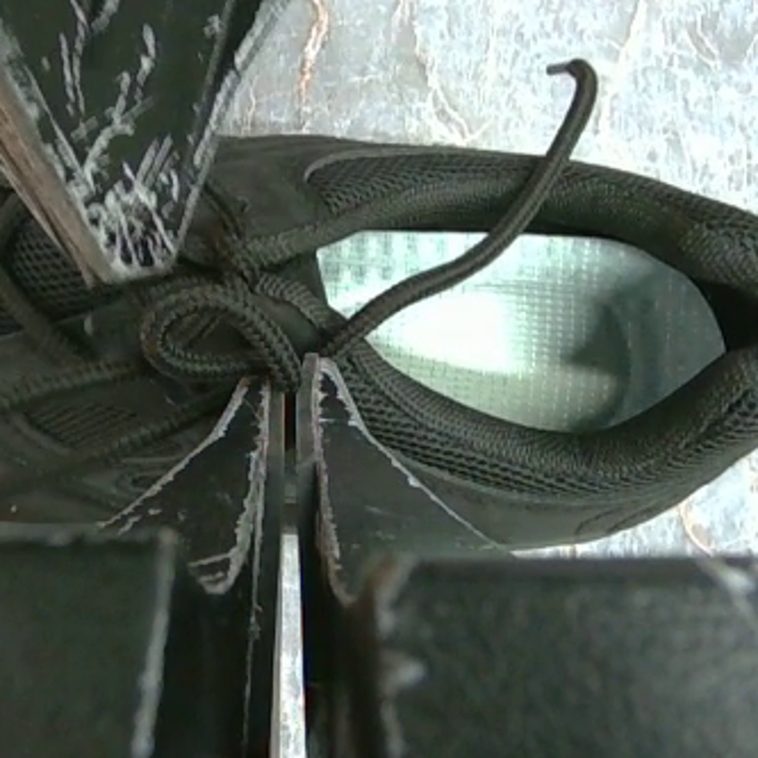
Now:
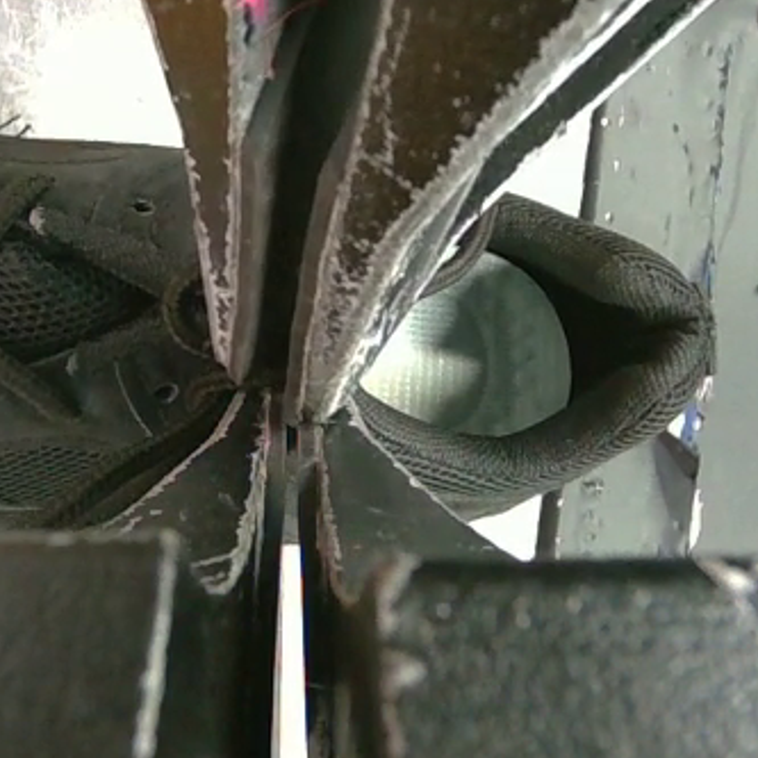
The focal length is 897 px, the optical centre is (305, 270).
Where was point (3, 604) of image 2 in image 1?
on the gripper
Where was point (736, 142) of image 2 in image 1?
out of view
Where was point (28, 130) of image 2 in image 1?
hidden
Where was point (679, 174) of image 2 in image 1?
out of view
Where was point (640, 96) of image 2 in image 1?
out of view
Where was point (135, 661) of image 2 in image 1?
on the gripper
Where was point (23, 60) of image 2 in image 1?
hidden
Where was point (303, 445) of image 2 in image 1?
on the gripper
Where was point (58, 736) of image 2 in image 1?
on the gripper
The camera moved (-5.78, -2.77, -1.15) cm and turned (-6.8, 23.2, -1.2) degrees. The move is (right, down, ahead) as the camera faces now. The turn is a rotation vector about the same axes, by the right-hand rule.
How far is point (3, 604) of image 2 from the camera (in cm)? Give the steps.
In image 1: it moves with the camera, so can't triangulate
Depth by eye: about 3.2 cm
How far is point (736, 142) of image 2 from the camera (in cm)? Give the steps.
In image 1: out of view, so can't triangulate
Depth by eye: about 35.9 cm
